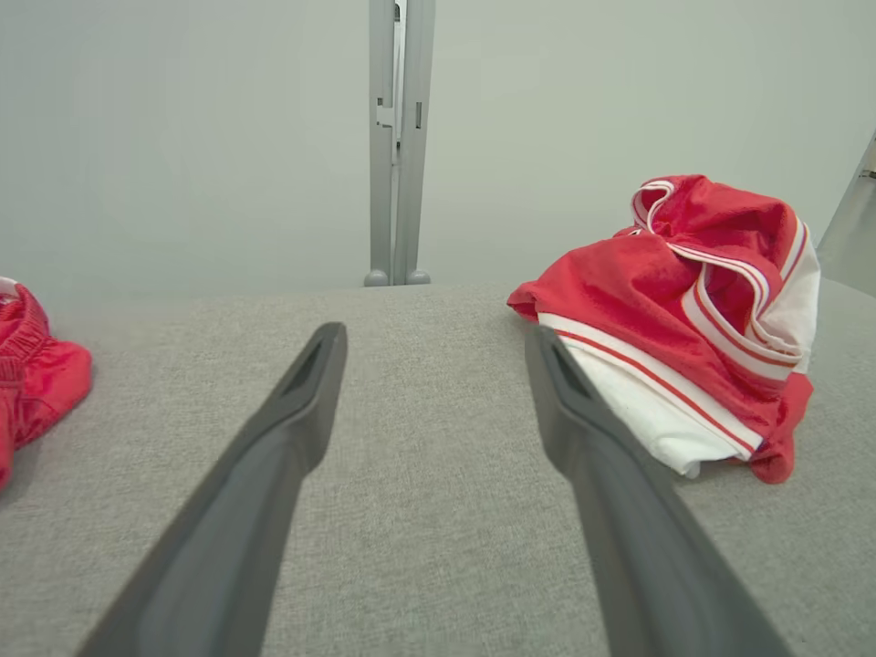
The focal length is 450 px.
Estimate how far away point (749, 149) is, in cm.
80.0
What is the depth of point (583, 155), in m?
0.725
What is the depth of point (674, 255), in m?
0.272
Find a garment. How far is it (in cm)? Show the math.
Position in the image: (679, 309)
Endpoints: (623, 229), (802, 418)
Span in the image = sqrt((802 - 623)**2 + (418 - 229)**2) = 260 px
Actual span ~ 15.4 cm
Distance from the camera = focal length * actual span / span in the image = 450 * 15.4 / 260 = 26.7 cm
